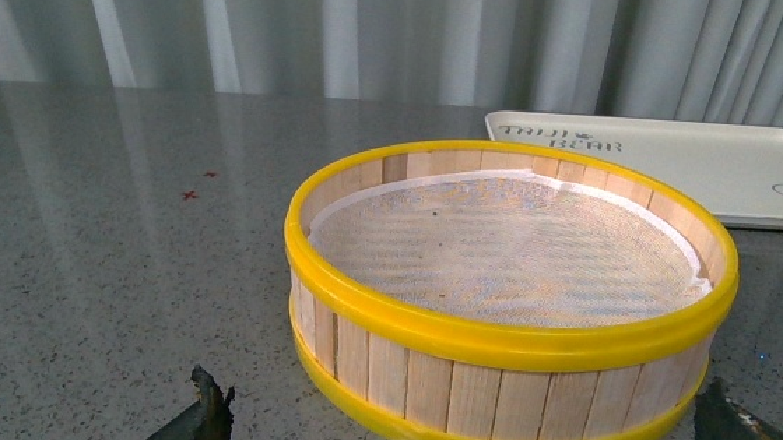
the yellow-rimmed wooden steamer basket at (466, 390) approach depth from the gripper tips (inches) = 3.3
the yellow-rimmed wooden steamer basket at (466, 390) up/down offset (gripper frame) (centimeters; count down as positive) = +6.4
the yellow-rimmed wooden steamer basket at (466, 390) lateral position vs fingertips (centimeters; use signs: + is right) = +1.3
